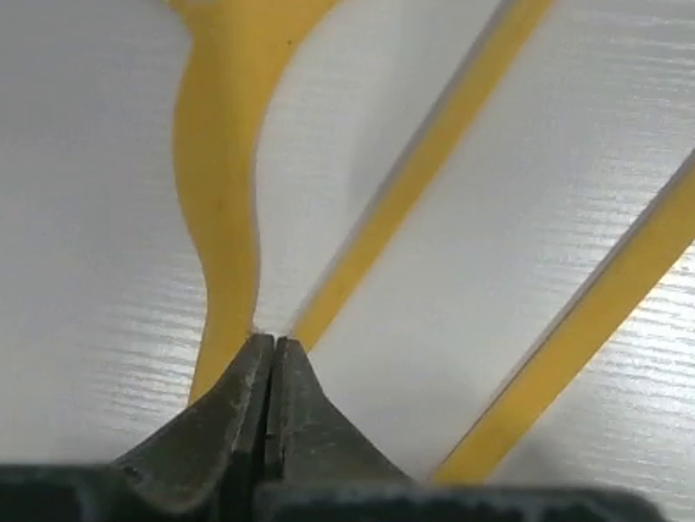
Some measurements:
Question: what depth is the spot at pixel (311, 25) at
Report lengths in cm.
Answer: 17.2 cm

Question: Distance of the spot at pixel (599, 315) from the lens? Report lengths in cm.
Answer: 19.2 cm

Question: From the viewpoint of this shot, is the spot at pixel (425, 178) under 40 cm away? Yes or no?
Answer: Yes

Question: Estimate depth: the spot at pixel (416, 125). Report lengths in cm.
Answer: 17.9 cm

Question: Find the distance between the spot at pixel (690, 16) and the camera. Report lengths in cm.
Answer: 16.7 cm

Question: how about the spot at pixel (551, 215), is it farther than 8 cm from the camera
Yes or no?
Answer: Yes

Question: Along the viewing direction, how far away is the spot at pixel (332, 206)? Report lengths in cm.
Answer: 18.7 cm

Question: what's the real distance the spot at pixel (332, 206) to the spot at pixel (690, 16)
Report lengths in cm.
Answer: 9.7 cm

